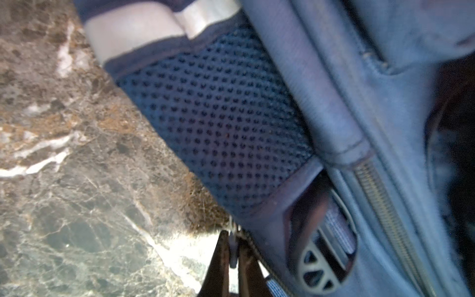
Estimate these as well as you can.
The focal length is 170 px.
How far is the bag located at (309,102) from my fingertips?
3.1 in
